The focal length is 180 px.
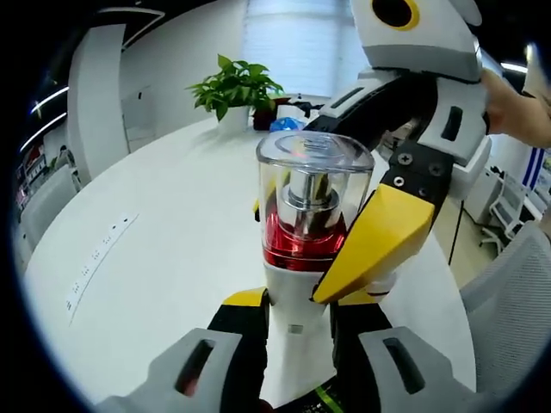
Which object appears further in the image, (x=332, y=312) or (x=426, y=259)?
(x=426, y=259)

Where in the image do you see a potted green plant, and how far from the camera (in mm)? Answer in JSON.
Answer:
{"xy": [234, 86], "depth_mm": 565}

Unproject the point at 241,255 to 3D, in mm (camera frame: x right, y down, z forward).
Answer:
(-66, 56, 222)

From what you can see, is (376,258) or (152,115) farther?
(152,115)

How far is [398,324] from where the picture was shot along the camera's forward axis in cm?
14.6

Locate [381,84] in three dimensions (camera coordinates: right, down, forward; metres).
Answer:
(0.053, -0.076, 0.080)

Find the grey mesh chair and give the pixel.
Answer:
[511, 300]

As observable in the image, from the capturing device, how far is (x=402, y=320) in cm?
15.0

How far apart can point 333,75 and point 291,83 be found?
46.8 centimetres

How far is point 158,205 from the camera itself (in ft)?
0.96

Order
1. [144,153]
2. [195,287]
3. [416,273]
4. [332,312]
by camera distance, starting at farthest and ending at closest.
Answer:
[144,153] > [416,273] > [195,287] > [332,312]

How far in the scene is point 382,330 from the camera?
5.8cm

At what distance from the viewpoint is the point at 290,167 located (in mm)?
56

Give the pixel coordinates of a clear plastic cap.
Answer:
(312, 226)

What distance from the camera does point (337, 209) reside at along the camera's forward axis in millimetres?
65

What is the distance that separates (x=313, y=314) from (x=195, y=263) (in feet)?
0.57

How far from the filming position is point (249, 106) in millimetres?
651

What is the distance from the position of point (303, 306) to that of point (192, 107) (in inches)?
97.74

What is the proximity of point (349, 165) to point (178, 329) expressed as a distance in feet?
0.68

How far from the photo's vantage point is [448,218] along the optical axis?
1.59 metres
